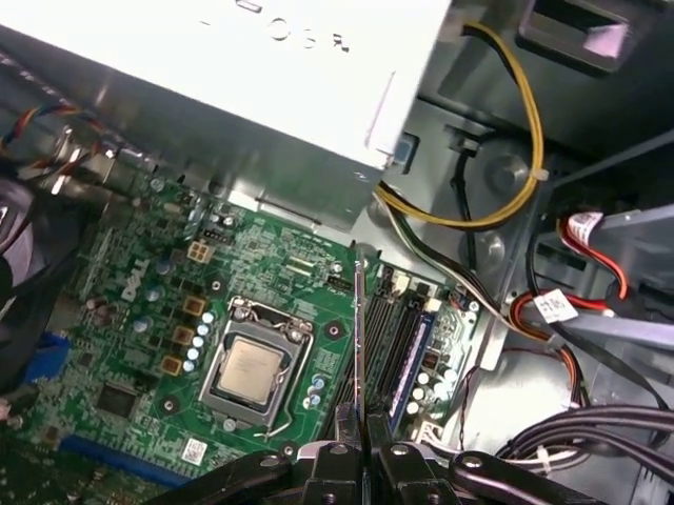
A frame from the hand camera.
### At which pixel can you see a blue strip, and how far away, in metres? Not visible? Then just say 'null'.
(x=413, y=363), 0.230 m

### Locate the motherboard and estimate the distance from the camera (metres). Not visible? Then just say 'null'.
(x=138, y=348), 0.245 m

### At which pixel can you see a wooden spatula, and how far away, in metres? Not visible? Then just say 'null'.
null

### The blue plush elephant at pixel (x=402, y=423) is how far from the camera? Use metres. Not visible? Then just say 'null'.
null

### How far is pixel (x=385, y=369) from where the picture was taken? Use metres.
0.243 m

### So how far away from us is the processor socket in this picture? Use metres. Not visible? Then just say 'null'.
0.240 m

